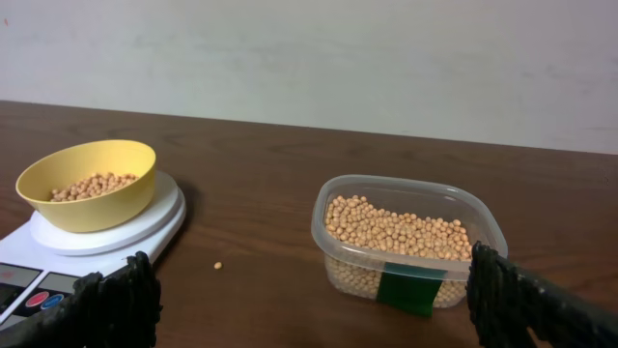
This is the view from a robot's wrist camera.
Operator: Tell me the along-axis distance from the gripper's tips to the pale-yellow bowl seen at <121, 158>. Use cm.
Robot: Roughly 25.6 cm ahead of the tips.
Operator: Tell me the along-axis distance from the gripper's tips to the scale seen at <50, 255>. Use cm.
Robot: Roughly 15.8 cm ahead of the tips.
Operator: State the lateral offset of the scale seen at <50, 255> with respect to the gripper tips. Use cm.
Robot: 23.9 cm to the left to line up with the scale seen at <50, 255>.
Operator: Exercise: find the lateral displacement from the fingertips to the pale-yellow bowl seen at <121, 158>. Use cm.
Robot: Roughly 21.2 cm to the left for the pale-yellow bowl seen at <121, 158>.
